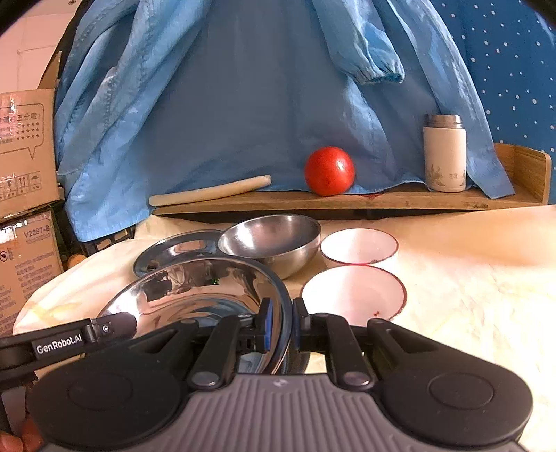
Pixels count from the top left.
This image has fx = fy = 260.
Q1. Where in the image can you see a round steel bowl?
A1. 273,244

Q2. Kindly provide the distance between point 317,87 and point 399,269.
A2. 27.1 cm

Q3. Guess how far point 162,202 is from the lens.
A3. 44.4 cm

